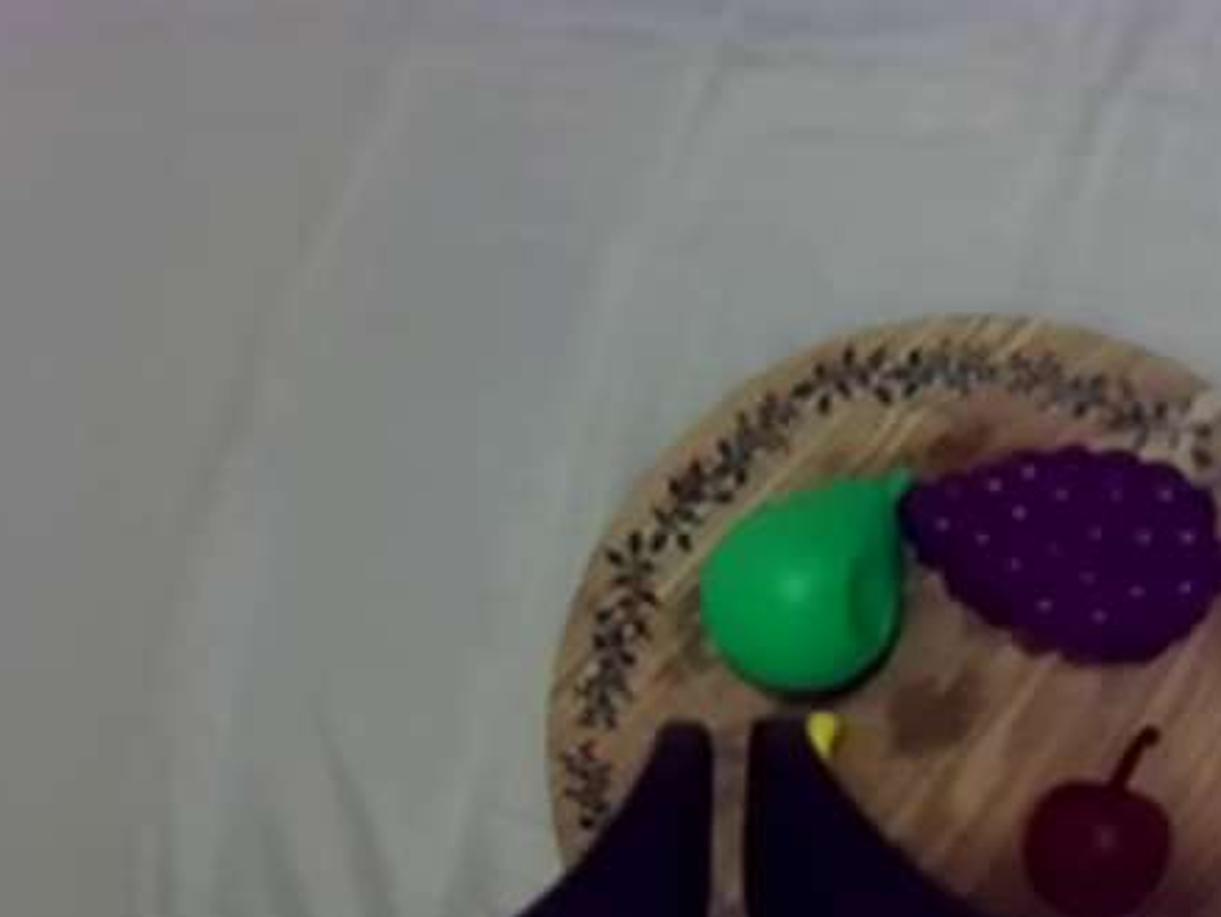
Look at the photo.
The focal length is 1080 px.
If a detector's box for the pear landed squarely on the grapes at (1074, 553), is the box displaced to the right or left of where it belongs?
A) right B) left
A
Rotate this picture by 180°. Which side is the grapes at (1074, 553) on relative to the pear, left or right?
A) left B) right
A
